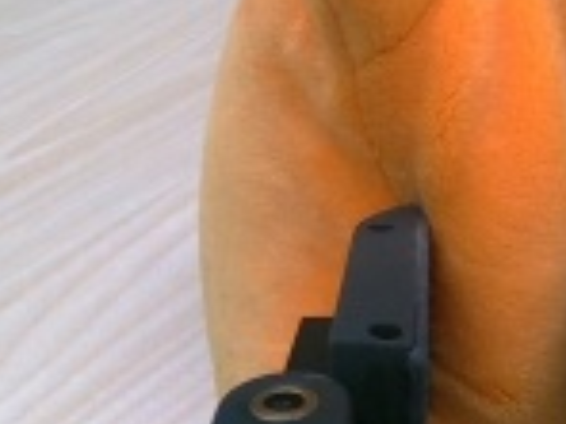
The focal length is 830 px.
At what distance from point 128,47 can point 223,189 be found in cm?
21.4

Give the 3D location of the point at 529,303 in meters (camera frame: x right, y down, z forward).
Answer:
(0.029, 0.011, 0.093)

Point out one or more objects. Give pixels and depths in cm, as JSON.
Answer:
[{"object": "orange plush", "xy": [472, 162], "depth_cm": 9.3}]

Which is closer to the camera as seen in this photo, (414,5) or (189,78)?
(414,5)

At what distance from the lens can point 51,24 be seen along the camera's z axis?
34.6cm

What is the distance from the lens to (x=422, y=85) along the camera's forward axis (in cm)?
10.8

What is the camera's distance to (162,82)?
303 mm

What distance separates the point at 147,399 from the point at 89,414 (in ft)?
0.04

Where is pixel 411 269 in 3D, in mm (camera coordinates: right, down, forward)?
(14, 6, 87)

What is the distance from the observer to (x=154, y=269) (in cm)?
23.8

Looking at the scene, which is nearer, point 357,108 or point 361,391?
point 361,391

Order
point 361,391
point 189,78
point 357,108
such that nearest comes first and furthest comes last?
point 361,391 → point 357,108 → point 189,78

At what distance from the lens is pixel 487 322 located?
3.72 inches

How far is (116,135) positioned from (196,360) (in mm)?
101

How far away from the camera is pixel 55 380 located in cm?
21.7

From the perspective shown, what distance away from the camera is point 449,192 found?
9.6 centimetres

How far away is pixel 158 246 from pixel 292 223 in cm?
13.5

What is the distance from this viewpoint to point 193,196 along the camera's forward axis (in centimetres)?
25.7
